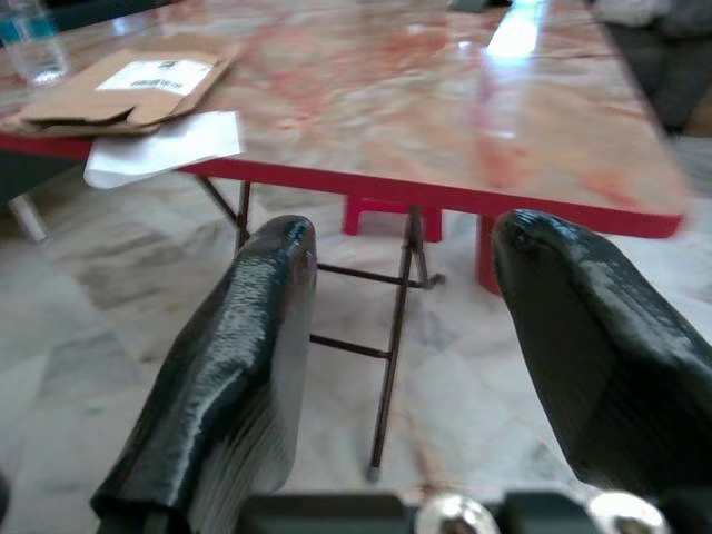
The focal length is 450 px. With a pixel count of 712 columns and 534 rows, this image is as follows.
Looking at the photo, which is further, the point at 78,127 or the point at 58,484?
the point at 58,484

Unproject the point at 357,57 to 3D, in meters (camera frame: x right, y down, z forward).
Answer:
(0.009, -0.263, 0.577)

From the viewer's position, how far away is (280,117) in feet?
1.366

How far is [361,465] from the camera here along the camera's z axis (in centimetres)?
89.3

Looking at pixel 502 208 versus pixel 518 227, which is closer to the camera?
pixel 518 227

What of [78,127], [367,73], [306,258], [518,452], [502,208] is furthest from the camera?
[518,452]

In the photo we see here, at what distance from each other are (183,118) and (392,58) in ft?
0.928

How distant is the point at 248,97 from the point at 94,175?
182 mm

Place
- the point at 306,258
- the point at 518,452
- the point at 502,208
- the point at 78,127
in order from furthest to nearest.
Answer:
the point at 518,452 → the point at 78,127 → the point at 502,208 → the point at 306,258

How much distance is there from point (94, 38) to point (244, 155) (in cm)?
58.8

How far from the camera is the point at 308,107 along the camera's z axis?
1.426 ft

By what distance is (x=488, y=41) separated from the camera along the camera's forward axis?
620mm

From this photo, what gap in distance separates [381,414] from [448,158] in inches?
25.71

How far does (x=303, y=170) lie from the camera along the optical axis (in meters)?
0.337

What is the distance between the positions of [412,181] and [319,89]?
0.725 ft

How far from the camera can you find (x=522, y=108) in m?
0.417

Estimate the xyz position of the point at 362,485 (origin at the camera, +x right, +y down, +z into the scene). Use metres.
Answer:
(0.023, 0.426, 0.859)

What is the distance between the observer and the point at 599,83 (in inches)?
18.42

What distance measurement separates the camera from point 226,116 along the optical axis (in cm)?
42.3

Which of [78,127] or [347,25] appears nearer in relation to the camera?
[78,127]

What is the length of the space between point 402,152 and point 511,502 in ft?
1.026

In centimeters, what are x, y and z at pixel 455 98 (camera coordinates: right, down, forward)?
(10.3, -16.0, 44.0)

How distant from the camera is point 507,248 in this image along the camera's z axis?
0.089 meters
